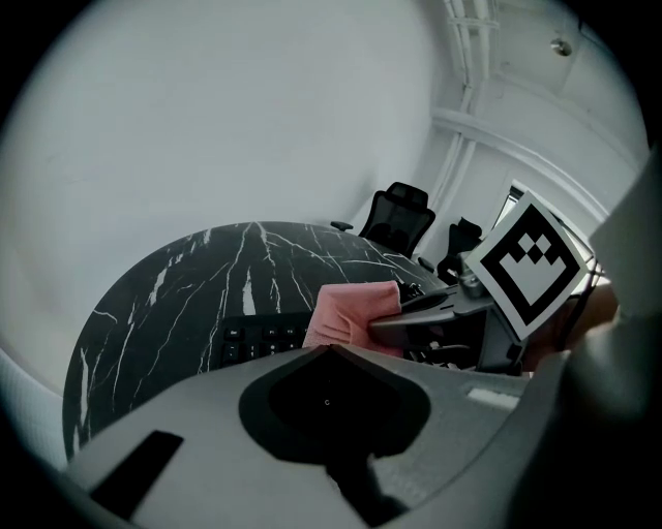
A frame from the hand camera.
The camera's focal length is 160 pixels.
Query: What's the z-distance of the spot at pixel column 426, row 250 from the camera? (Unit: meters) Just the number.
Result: 1.83
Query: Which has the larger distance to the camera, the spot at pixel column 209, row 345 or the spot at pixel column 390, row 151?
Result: spot at pixel column 390, row 151
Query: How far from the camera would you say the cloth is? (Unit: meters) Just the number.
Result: 0.17
